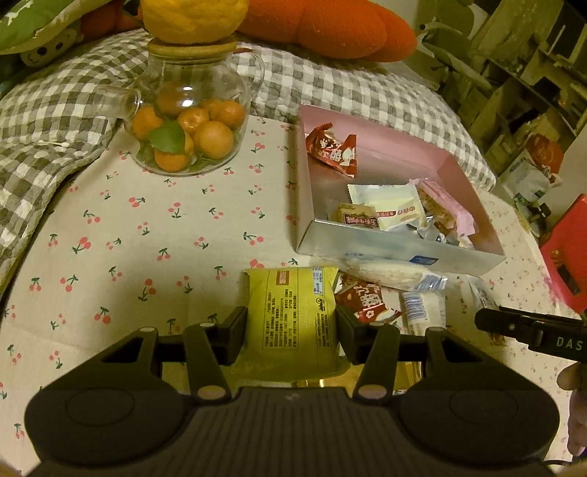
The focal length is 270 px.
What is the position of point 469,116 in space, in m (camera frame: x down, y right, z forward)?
(-1.118, 1.507, 1.726)

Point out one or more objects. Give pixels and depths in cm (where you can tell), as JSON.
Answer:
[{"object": "pink box", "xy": [385, 252], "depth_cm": 23.2}, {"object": "red packet", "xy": [364, 300], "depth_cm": 18.6}, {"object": "yellow snack packet", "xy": [291, 315], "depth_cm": 14.4}, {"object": "red box", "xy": [568, 252]}]

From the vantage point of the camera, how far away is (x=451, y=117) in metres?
0.41

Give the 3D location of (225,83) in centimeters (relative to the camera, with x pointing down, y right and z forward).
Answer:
(-16.5, -6.5, 23.1)

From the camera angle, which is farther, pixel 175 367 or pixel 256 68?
pixel 256 68

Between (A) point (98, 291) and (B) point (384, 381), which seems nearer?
(B) point (384, 381)

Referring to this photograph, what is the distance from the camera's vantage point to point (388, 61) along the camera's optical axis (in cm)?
37.1

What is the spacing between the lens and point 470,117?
5.634 feet

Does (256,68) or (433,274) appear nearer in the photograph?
(433,274)

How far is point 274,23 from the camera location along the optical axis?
10.93 inches

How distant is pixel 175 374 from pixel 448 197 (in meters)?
0.33

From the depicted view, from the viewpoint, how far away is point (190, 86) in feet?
0.67

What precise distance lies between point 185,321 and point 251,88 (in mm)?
288

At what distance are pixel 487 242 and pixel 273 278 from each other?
0.939 ft

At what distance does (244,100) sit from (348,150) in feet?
0.43

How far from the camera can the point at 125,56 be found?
0.865 ft

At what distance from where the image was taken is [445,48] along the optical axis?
1.27 meters

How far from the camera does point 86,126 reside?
0.21m
